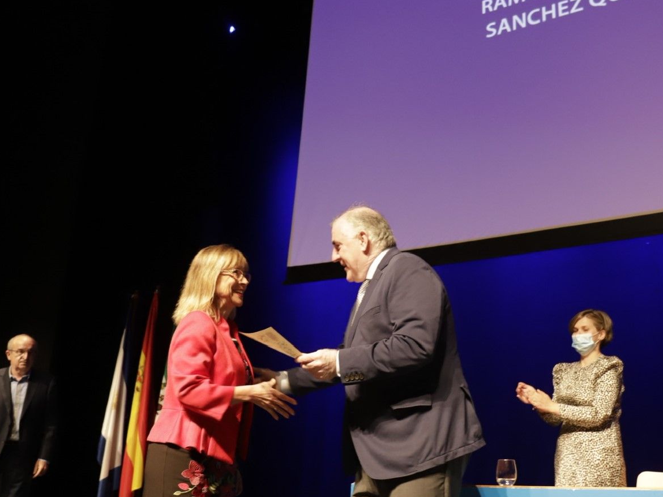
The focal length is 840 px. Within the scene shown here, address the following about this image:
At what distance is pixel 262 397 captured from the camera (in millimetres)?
2453

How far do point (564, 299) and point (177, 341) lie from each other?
3.41m

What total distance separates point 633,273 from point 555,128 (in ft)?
5.38

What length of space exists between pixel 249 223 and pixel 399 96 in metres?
3.28

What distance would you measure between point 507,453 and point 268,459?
2.41 meters

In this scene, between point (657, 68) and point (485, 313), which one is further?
point (485, 313)

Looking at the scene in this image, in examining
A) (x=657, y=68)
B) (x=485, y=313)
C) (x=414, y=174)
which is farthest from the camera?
(x=485, y=313)

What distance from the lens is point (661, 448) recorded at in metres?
4.74

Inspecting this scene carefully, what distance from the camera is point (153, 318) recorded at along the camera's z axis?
237 inches

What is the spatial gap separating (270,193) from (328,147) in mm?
2790

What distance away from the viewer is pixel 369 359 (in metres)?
2.21

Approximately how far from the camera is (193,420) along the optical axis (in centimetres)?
247

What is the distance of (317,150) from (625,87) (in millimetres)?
1725

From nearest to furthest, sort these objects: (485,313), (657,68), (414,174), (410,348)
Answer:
(410,348), (657,68), (414,174), (485,313)

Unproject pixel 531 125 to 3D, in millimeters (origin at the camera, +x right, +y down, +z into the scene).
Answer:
(927, -567, 3825)

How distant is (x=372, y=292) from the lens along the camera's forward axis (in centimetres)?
240

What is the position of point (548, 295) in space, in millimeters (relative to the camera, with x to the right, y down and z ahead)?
(1425, 310, 5424)

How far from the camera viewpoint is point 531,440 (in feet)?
17.7

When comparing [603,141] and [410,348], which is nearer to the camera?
[410,348]

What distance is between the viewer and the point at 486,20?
4050mm

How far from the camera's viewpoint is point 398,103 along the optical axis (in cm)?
433

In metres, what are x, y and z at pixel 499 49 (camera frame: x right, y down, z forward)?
(0.81, -0.96, 3.98)

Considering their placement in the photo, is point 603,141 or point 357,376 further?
point 603,141
